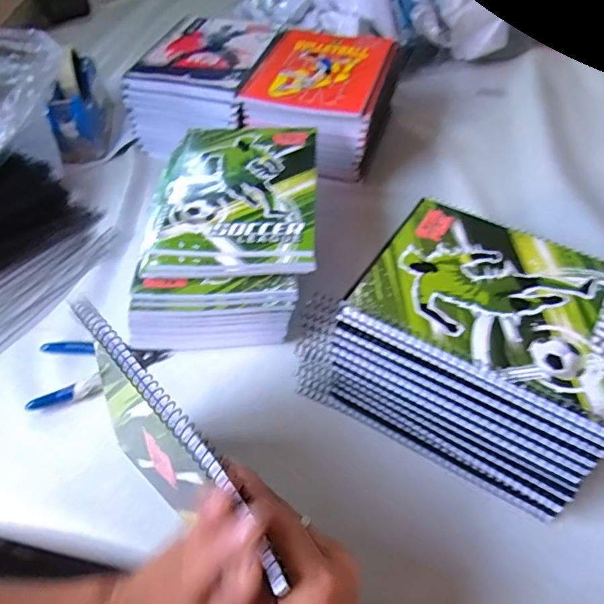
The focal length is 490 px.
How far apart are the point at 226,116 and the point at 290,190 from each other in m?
0.185

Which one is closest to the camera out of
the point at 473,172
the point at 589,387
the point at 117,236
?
the point at 589,387

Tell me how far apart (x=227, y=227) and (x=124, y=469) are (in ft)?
0.740

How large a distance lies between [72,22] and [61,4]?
0.035 metres

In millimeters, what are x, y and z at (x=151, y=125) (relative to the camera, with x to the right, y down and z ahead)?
(-201, -235, 653)

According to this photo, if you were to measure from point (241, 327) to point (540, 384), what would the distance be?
252 mm

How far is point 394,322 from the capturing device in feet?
1.145

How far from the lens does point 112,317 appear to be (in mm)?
508

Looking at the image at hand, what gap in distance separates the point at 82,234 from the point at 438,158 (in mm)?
471

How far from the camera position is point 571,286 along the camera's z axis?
0.367 metres

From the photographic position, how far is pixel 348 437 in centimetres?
41.8

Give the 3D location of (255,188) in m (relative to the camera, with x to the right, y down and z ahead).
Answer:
(-0.045, -0.111, 0.480)

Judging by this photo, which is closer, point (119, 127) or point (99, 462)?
point (99, 462)

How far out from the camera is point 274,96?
0.578m

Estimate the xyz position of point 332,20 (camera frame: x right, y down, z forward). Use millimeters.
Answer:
(46, -427, 743)

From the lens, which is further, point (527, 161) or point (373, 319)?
point (527, 161)

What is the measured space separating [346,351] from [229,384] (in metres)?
0.127

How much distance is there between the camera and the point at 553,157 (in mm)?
668

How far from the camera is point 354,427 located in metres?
0.422

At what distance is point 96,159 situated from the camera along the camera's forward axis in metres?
0.693

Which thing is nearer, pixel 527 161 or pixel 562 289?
pixel 562 289

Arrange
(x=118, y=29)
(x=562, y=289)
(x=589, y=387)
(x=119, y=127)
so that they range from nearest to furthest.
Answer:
(x=589, y=387), (x=562, y=289), (x=119, y=127), (x=118, y=29)

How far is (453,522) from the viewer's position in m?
0.368
